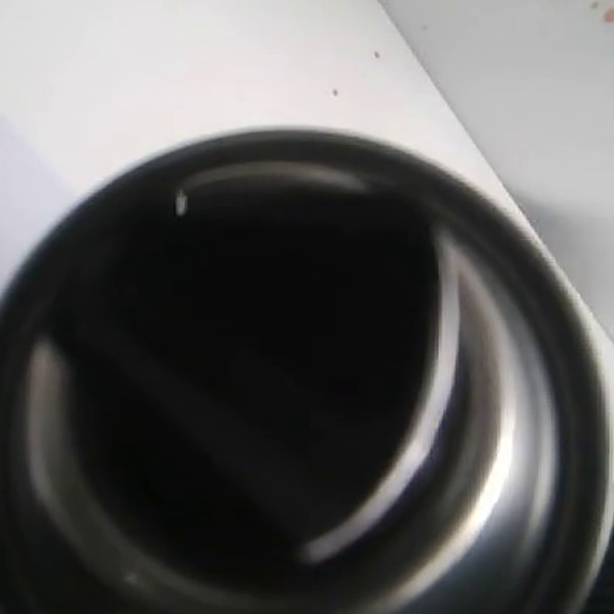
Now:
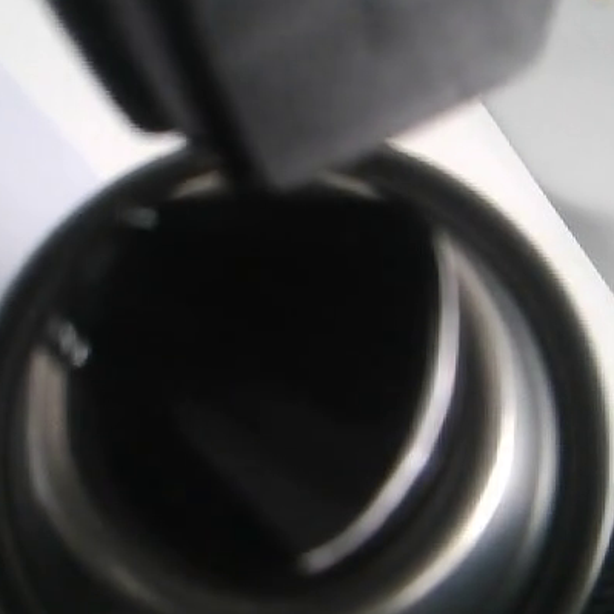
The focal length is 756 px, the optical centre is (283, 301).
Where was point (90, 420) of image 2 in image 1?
moved
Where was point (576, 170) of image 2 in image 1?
[536, 165]
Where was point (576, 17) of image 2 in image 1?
[534, 14]
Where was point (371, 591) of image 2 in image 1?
moved
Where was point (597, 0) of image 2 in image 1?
out of view
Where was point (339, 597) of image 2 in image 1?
moved
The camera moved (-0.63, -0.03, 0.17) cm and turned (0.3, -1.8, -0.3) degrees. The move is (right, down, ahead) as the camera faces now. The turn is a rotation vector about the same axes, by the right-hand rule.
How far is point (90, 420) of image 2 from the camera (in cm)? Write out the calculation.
In image 1: it moved, so can't triangulate
Estimated depth ~ 8.1 cm
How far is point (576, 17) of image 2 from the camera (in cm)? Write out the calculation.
In image 1: (534, 14)
Lens distortion: small
Without the rotation = (534, 14) rotated by (-0.3, 1.8, 0.3) degrees = (562, 17)
Disparity in x = 562 - 576 = -14 px
Pixels from centre = 562 - 283 = 279 px
Depth = (focal length * move right - pixels from centre * move ahead) / disparity = (756 * (-0.63) - 279 * 0.17) / (-14) = (-476.28 - 47.43) / (-14) = -523.71 / (-14) = 37.4 cm
